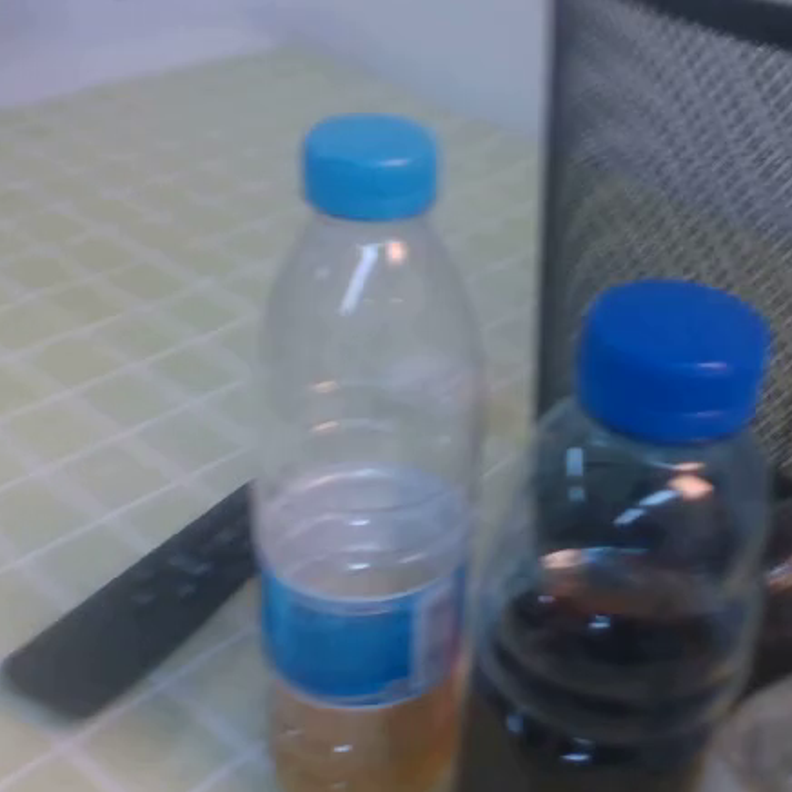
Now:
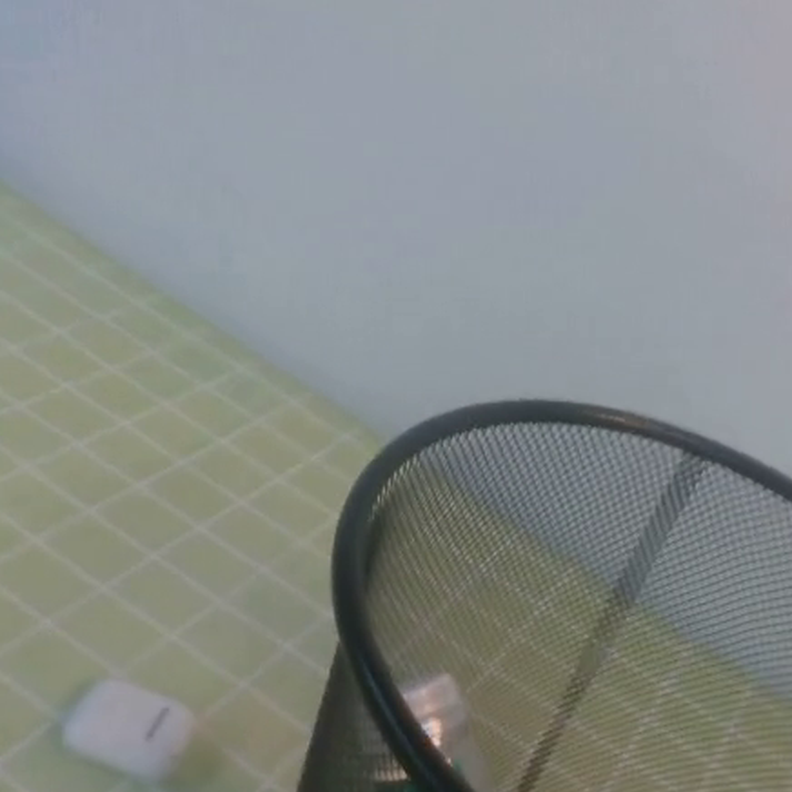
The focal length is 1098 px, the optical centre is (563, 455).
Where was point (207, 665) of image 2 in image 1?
hidden
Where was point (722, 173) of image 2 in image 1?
out of view
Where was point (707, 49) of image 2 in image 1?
out of view
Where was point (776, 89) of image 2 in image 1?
out of view
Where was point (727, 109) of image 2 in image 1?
out of view
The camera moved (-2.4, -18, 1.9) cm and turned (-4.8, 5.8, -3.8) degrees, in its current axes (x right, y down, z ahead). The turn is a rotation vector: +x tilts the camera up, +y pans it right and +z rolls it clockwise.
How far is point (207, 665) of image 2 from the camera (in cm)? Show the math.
In image 1: hidden, so can't triangulate
Depth ≈ 66.6 cm
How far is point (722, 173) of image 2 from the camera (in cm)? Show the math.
In image 1: out of view, so can't triangulate
Depth ≈ 63.0 cm
